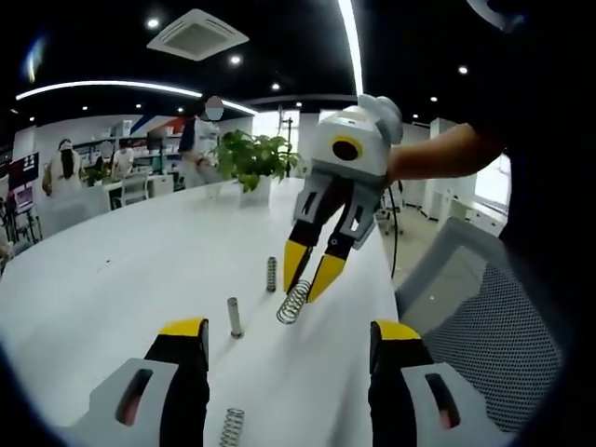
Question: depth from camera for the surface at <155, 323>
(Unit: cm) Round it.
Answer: 20

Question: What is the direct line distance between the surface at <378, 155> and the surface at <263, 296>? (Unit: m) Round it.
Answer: 0.25

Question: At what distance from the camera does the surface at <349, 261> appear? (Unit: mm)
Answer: 407

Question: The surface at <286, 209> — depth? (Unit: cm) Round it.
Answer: 79

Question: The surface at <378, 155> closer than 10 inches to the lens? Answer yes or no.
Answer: Yes

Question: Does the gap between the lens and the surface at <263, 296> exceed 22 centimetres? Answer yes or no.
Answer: Yes

